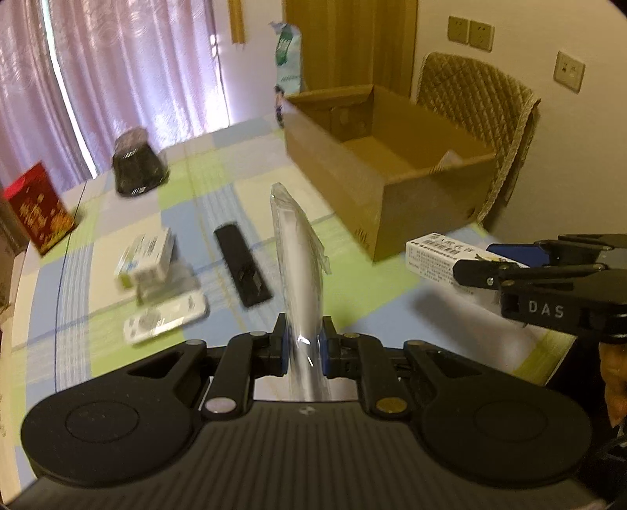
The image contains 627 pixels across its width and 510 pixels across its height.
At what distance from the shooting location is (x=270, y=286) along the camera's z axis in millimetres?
362

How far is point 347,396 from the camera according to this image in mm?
256

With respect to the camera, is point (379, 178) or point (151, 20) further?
point (151, 20)

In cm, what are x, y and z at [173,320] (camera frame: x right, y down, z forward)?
(-15.9, 8.3, 31.4)

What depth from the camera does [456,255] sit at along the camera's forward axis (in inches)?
7.86

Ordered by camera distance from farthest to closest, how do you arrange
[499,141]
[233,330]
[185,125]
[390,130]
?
[185,125]
[499,141]
[390,130]
[233,330]

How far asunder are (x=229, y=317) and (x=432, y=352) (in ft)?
0.931

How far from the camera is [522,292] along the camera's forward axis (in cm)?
11.3

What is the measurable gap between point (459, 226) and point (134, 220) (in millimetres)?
556

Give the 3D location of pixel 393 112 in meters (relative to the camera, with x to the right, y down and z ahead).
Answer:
(0.173, -0.276, 0.523)

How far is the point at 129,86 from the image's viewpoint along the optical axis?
108.1 cm

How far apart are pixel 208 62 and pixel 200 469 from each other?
1.586m

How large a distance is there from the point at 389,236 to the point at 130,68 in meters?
1.458

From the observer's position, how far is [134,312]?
1.102ft

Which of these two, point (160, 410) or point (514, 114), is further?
point (514, 114)

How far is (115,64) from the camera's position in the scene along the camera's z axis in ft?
3.162

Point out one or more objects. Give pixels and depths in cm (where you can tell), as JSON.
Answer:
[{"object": "open cardboard box", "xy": [392, 176]}, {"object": "red box", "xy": [39, 207]}, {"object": "dark wrapped container", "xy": [139, 165], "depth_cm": 49.9}, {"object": "tabletop", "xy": [220, 195], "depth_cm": 49.9}, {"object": "small white-and-green carton", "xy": [144, 255], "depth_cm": 33.9}, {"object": "white remote", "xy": [164, 321], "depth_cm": 31.3}]

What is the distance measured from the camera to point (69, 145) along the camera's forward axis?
104.1cm
